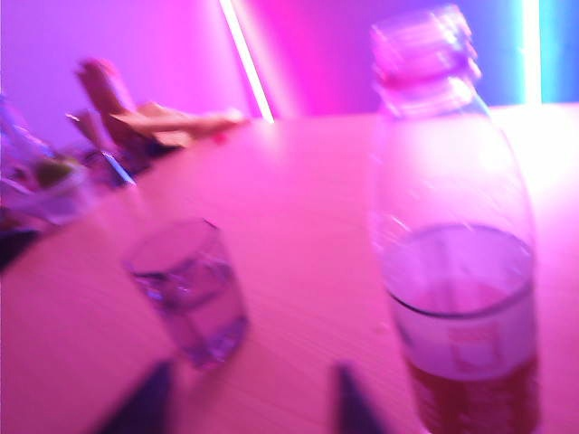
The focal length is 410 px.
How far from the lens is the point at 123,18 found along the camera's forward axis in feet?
5.922

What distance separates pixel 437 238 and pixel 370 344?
19.6 centimetres

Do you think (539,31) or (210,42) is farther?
(210,42)

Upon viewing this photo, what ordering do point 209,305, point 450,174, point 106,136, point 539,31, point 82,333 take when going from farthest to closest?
point 539,31
point 106,136
point 82,333
point 209,305
point 450,174

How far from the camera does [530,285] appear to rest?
164 mm

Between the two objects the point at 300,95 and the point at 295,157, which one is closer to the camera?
the point at 295,157

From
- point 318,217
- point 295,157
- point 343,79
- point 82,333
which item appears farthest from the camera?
point 343,79

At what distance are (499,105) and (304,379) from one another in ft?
5.783

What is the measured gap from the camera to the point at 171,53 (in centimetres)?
203.2

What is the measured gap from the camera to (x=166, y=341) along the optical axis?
0.401 metres

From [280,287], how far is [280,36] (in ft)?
6.821

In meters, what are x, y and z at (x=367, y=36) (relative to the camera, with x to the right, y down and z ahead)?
(0.341, -0.837, 1.929)

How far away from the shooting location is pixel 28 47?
1.499 metres

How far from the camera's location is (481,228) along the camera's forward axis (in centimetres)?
15.2

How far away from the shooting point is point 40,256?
674 millimetres

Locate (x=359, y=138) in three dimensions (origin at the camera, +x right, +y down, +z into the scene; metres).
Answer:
(0.115, -0.136, 0.727)

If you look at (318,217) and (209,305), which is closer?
(209,305)

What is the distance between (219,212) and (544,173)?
43.0 centimetres

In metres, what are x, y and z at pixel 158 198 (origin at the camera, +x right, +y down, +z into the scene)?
(-0.249, -0.032, 0.755)

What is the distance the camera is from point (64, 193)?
745 mm

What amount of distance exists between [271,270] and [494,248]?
1.051ft

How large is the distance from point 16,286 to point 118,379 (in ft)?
1.108

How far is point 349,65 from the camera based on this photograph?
6.785 ft
